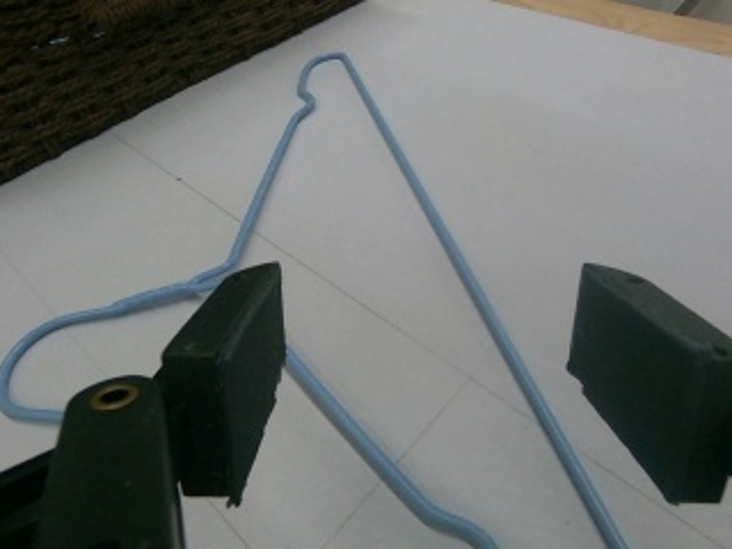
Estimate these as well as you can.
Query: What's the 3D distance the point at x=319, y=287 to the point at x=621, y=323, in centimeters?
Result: They're about 15.4 cm apart.
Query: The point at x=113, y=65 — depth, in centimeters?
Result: 31.4 cm, roughly.
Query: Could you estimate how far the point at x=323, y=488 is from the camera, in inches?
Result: Looks like 6.5 in.
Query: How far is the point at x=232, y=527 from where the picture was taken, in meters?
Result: It's 0.160 m away.
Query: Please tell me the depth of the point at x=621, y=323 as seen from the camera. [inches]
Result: The depth is 3.3 in.
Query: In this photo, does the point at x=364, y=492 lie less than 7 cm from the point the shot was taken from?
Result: no
